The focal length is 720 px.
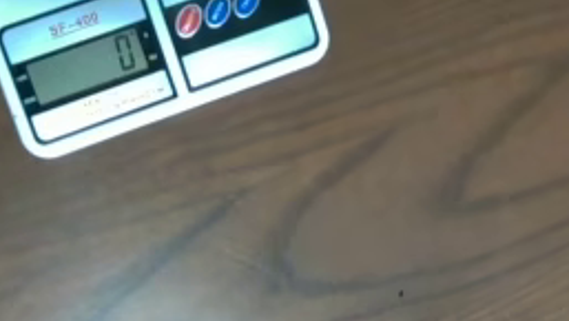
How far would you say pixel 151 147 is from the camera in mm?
340

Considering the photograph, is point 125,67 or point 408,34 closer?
point 125,67

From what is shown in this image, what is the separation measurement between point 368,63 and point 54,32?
157mm

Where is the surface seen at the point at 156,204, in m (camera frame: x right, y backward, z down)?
(-0.062, -0.340, 0.021)

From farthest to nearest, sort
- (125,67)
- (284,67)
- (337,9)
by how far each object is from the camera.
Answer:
(337,9) > (284,67) > (125,67)

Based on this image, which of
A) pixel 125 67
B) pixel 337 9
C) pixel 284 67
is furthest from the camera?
pixel 337 9

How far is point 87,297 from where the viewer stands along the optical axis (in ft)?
1.085

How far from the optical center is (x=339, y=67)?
36.7 centimetres

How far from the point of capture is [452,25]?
385mm

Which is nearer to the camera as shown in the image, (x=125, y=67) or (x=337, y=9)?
(x=125, y=67)

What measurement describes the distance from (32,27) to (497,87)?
235 mm

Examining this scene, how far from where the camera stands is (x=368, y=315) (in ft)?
1.214

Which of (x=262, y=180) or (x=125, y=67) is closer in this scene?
(x=125, y=67)

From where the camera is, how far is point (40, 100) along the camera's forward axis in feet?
1.009

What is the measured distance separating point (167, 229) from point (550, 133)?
0.205 m

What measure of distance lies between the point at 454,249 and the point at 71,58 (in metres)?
0.212

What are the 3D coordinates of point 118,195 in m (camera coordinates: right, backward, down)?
(-0.079, -0.335, 0.017)

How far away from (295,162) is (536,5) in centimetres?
15.4

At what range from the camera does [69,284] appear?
0.328 metres

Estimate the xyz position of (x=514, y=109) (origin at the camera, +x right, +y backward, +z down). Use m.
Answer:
(0.115, -0.393, -0.027)

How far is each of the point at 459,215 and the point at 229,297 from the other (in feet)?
0.409

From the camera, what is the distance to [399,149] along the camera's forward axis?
375mm

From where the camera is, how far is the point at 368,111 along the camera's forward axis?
37.1cm
